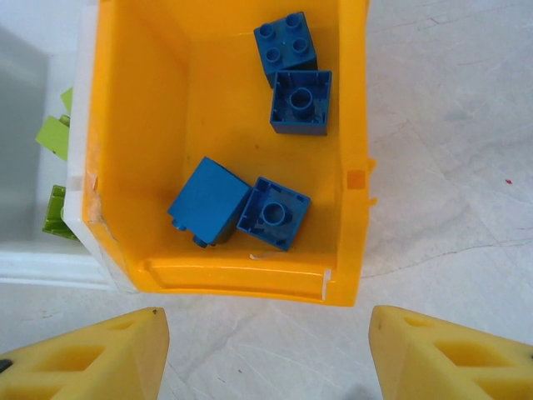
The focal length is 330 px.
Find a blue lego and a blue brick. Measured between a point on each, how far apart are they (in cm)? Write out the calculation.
Blue lego: at (208, 207), depth ≈ 17.8 cm
Blue brick: at (286, 47), depth ≈ 19.0 cm
Gap across the image ≈ 10.2 cm
Depth gap = 19.0 − 17.8 = 1.2 cm
Distance = √(gap across the image² + depth gap²) = √(10.2² + 1.2²) = 10.3 cm
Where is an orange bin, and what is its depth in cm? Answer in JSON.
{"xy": [181, 93], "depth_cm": 21.3}
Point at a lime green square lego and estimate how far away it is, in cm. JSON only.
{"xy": [54, 225], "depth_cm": 21.2}
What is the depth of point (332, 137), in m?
0.197
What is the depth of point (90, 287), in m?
0.194
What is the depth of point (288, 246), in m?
0.176
